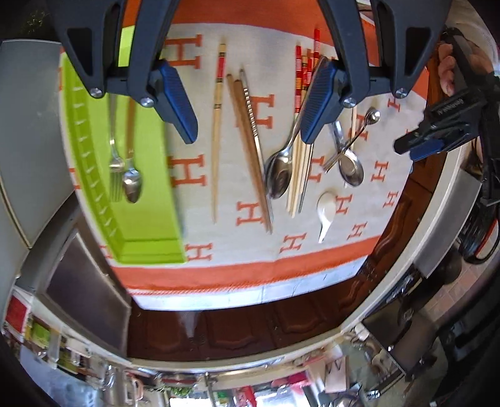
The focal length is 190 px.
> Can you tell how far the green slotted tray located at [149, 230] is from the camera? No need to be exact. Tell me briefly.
Somewhere near 26 cm.
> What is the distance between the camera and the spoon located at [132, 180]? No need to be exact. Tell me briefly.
21 cm from the camera.
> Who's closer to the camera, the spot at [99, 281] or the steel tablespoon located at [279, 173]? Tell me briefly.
The steel tablespoon located at [279, 173] sits closer.
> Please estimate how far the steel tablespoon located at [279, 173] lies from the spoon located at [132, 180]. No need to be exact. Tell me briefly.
I get 19 cm.
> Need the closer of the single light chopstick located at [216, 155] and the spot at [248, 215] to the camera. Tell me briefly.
The single light chopstick located at [216, 155] is nearer the lens.
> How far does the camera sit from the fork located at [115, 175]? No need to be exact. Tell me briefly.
Maybe 21 cm.
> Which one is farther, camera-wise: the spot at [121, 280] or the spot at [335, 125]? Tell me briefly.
Probably the spot at [121, 280].
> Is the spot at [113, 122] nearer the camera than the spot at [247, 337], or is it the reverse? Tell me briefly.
I'd say the spot at [113, 122].
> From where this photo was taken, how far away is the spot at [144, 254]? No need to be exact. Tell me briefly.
Depth: 25 cm.
